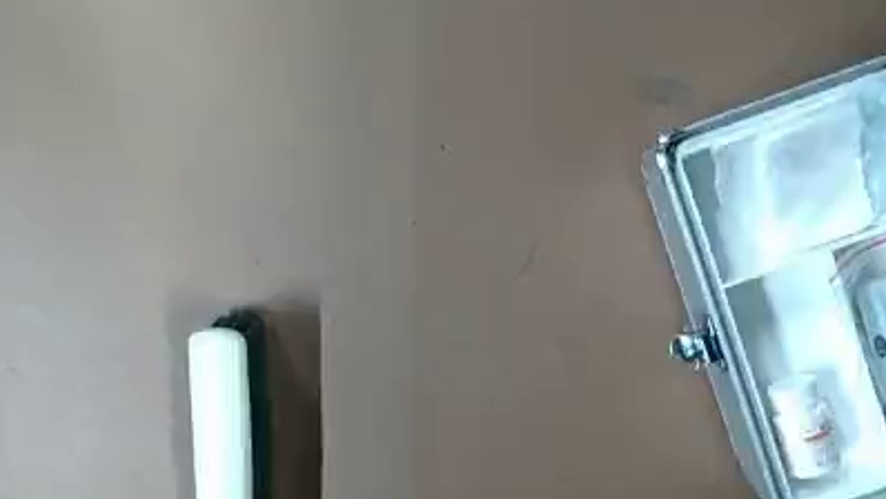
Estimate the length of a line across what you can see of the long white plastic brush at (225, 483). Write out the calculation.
Physical size ~ 4.0 cm
Endpoints: (196, 485), (251, 482)
Size in pixels = sqrt((251 - 196)**2 + (485 - 482)**2) = 55 px
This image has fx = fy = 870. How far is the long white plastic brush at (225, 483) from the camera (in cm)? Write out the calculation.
Distance = focal length * physical size / size in pixels = 870 * 4.0 / 55 = 63.3 cm
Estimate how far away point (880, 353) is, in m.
0.53
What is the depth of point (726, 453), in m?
0.63
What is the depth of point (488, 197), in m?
0.61
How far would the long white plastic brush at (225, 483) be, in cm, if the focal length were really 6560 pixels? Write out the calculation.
Distance = focal length * physical size / size in pixels = 6560 * 4.0 / 55 = 477.1 cm
